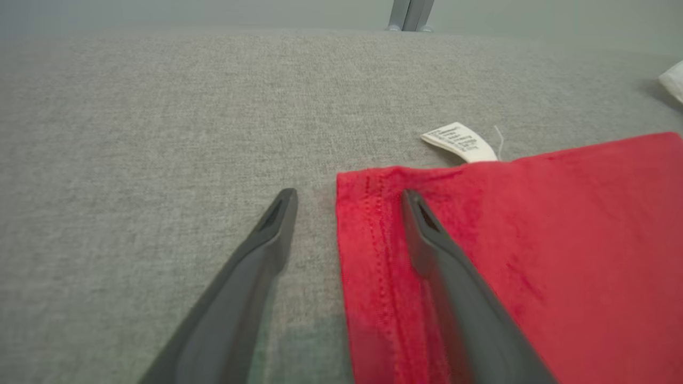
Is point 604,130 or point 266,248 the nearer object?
point 266,248

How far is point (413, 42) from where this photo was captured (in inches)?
7.69

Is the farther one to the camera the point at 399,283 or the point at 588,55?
the point at 588,55

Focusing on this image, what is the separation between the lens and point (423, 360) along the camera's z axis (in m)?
0.073

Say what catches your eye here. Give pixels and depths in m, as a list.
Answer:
- red hem (373, 256): 0.090 m

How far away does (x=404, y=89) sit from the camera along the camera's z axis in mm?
153

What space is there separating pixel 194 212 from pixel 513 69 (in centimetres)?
21.7

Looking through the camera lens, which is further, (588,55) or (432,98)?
(588,55)

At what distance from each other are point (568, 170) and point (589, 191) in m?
0.013

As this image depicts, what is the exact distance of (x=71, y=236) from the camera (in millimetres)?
86

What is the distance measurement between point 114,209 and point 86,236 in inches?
0.48

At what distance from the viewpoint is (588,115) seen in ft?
0.519

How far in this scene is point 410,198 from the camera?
9.7 centimetres

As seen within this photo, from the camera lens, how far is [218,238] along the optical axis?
3.59 inches

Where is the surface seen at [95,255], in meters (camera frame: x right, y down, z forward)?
(-0.085, 0.026, 0.084)

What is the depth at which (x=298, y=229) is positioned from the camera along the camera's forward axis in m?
0.096

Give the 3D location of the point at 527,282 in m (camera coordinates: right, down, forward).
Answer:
(0.065, 0.036, 0.090)
